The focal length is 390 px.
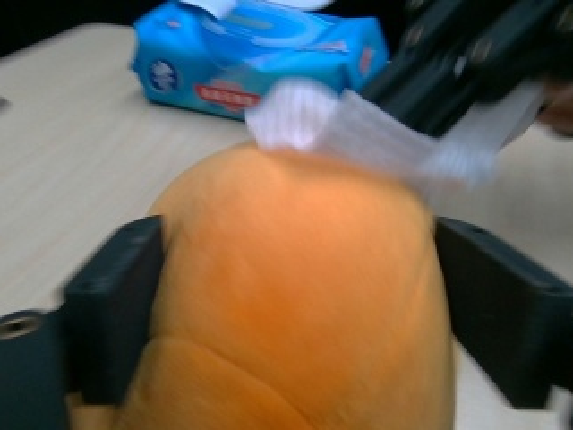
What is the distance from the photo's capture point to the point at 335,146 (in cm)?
11.6

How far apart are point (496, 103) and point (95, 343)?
5.53 inches

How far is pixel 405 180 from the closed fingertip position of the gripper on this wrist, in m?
0.040

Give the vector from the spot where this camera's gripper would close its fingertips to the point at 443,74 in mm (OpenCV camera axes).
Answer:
(47, -53, 13)

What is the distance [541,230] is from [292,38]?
21.9cm

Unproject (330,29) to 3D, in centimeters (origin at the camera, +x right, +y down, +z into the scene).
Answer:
(3.5, -14.8, 31.2)

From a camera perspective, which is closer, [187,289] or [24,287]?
[187,289]

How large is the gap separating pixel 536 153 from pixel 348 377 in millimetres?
309

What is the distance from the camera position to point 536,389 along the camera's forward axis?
7.0 cm

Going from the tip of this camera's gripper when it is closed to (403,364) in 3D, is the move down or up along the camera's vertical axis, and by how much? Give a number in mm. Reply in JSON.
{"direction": "down", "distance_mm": 20}

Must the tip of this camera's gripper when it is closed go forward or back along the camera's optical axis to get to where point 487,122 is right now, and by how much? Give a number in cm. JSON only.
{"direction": "forward", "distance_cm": 2.3}

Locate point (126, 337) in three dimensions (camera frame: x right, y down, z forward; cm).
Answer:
(-2.9, 2.2, 6.9)

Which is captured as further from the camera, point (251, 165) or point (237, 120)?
point (237, 120)

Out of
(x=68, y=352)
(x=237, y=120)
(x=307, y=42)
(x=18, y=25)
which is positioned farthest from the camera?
(x=18, y=25)

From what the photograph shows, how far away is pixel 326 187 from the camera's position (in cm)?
10.3

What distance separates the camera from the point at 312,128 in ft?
0.381

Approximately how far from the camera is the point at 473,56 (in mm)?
126

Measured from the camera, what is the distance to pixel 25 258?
21.6cm

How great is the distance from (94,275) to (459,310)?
0.238ft

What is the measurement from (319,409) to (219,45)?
0.296 metres

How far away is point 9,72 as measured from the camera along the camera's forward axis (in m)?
0.412

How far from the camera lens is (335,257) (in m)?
0.077

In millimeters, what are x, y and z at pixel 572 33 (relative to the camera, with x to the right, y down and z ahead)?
(86, -55, 122)

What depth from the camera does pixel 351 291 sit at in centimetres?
7.5

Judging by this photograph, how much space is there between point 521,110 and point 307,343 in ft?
0.393

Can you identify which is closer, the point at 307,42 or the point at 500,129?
the point at 500,129

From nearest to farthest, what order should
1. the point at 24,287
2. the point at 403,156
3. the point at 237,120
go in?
the point at 403,156, the point at 24,287, the point at 237,120
